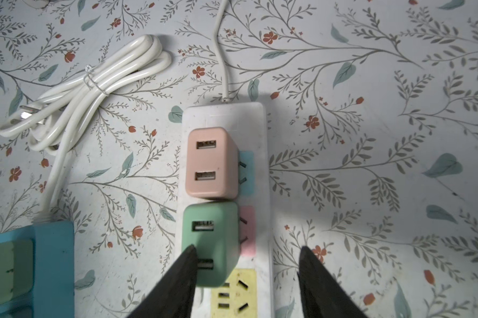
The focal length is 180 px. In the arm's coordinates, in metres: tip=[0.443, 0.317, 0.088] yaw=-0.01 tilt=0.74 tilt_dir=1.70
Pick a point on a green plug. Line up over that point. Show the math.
Green plug: pixel (209, 228)
Where the gripper would land: (254, 239)
Gap right in the image: about -0.020 m
Gap up in the image: about 0.013 m
Image right, in the arm's axes = (cos(yaw), sin(yaw)) = (cos(-0.01), sin(-0.01)) = (1.000, -0.010)
Image up, in the arm's axes = (-sin(yaw), cos(yaw)) = (0.010, 1.000)
Move = gap right * image right + gap up * image up = -0.020 * (1.000, -0.010) + 0.013 * (0.010, 1.000) = (-0.020, 0.013) m
New position = tip + move = (0.443, 0.317) + (-0.020, 0.013) = (0.423, 0.330) m
Distance to move = sqrt((-0.020)^2 + 0.013^2) = 0.024 m
Lined up before moving (within 0.02 m)? 0.024 >= 0.02, so no
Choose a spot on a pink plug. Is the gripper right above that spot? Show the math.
Pink plug: pixel (209, 163)
Where the gripper would land: (254, 239)
Gap right in the image: about -0.021 m
Gap up in the image: about 0.047 m
Image right, in the arm's axes = (cos(yaw), sin(yaw)) = (cos(-0.01), sin(-0.01)) = (1.000, -0.010)
Image up, in the arm's axes = (-sin(yaw), cos(yaw)) = (0.010, 1.000)
Move = gap right * image right + gap up * image up = -0.021 * (1.000, -0.010) + 0.047 * (0.010, 1.000) = (-0.021, 0.047) m
New position = tip + move = (0.443, 0.317) + (-0.021, 0.047) = (0.422, 0.364) m
Distance to move = sqrt((-0.021)^2 + 0.047^2) = 0.051 m
Lined up (within 0.02 m)? 0.051 >= 0.02, so no
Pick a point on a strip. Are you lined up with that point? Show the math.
Strip: pixel (262, 121)
Where the gripper would land: (254, 239)
Gap right in the image: about 0.009 m
Gap up in the image: about 0.089 m
Image right, in the arm's axes = (cos(yaw), sin(yaw)) = (cos(-0.01), sin(-0.01)) = (1.000, -0.010)
Image up, in the arm's axes = (-sin(yaw), cos(yaw)) = (0.010, 1.000)
Move = gap right * image right + gap up * image up = 0.009 * (1.000, -0.010) + 0.089 * (0.010, 1.000) = (0.010, 0.089) m
New position = tip + move = (0.443, 0.317) + (0.010, 0.089) = (0.453, 0.406) m
Distance to move = sqrt(0.010^2 + 0.089^2) = 0.090 m
Lined up (within 0.02 m)? 0.090 >= 0.02, so no
